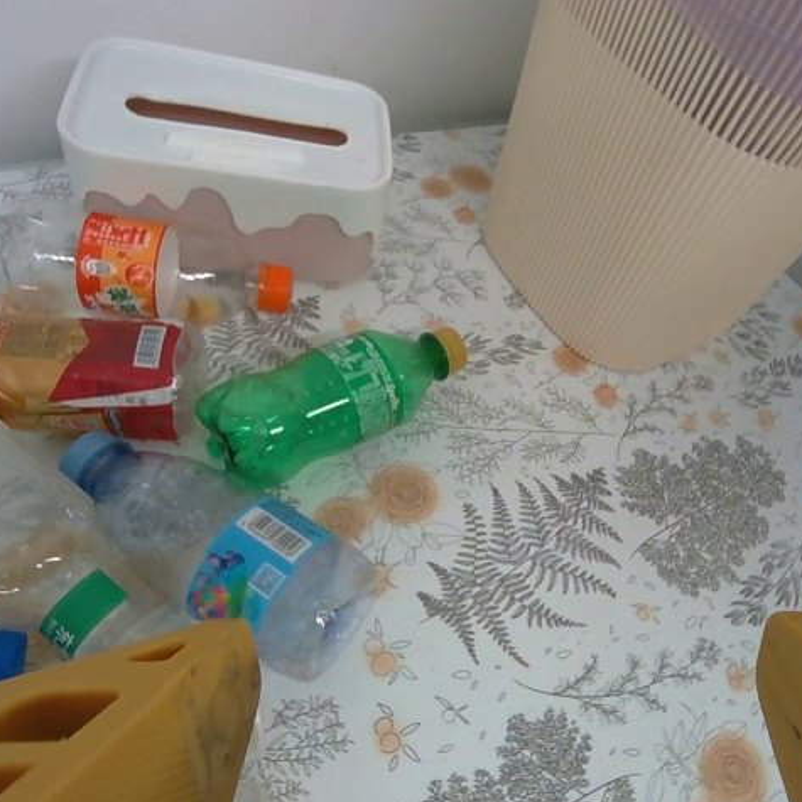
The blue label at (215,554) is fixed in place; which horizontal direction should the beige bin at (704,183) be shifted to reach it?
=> left
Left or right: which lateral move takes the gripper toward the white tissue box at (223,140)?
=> left
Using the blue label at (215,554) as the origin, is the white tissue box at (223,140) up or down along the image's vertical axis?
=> up
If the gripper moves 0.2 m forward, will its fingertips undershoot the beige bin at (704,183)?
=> yes
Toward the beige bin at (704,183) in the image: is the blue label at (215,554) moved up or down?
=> up
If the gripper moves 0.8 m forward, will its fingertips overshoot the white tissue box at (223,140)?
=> yes
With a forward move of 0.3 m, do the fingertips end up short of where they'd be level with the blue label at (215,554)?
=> no
